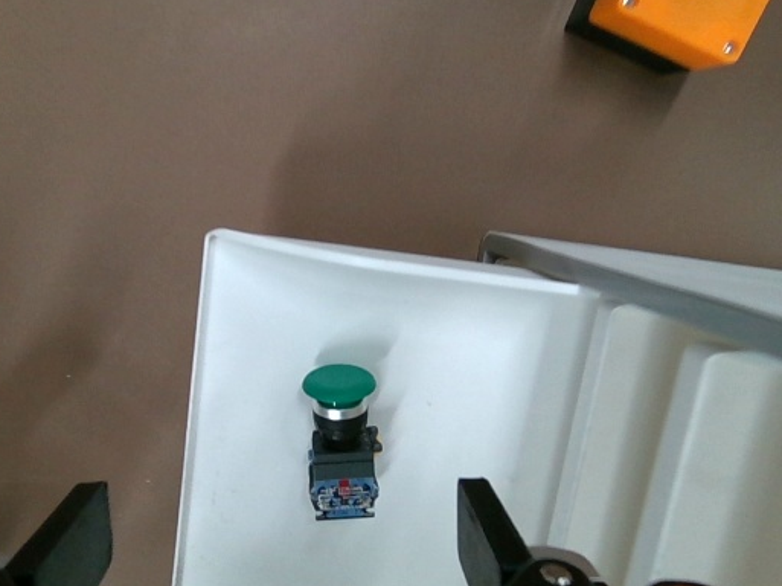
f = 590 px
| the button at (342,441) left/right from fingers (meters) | right by 0.023 |
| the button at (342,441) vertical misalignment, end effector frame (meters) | down by 0.043 |
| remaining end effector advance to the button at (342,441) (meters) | 0.139 |
